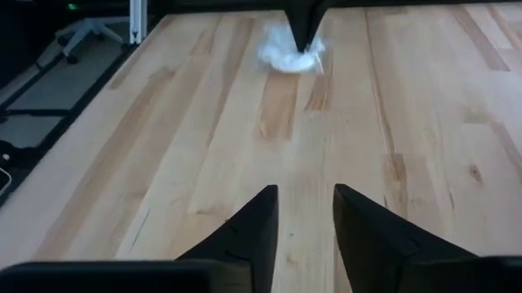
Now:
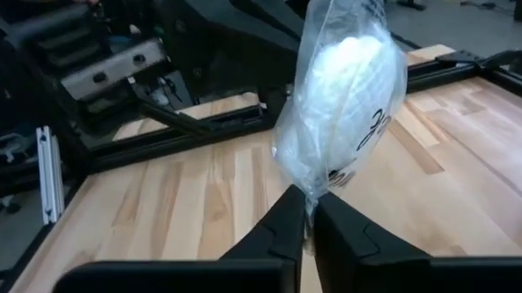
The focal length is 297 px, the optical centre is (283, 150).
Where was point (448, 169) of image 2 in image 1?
[515, 70]
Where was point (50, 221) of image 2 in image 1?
[135, 42]
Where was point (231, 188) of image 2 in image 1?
hidden
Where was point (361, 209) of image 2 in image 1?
[419, 83]
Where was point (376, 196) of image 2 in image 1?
[435, 76]
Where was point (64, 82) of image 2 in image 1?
out of view
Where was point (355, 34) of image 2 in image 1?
out of view
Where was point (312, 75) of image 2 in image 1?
out of view
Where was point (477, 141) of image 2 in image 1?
out of view
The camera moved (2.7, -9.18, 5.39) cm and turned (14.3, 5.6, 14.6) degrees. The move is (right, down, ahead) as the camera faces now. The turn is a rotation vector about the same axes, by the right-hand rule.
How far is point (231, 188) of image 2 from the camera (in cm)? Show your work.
Match in image 1: hidden, so can't triangulate
Estimated depth ≈ 41.4 cm
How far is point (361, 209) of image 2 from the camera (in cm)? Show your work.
Match in image 1: (419, 83)
Lens distortion: small
Without the rotation = (419, 83) rotated by (-14.3, -5.6, -14.6) degrees = (371, 132)
Disparity in y = 132 - 209 = -77 px
Pixels from centre = 132 - 150 = -18 px
Depth = (focal length * move down - pixels from centre * move ahead) / disparity = (297 * (-9.18) - (-18) * 5.39) / (-77) = (-2726.46 - (-97.02)) / (-77) = -2629.44 / (-77) = 34.1 cm
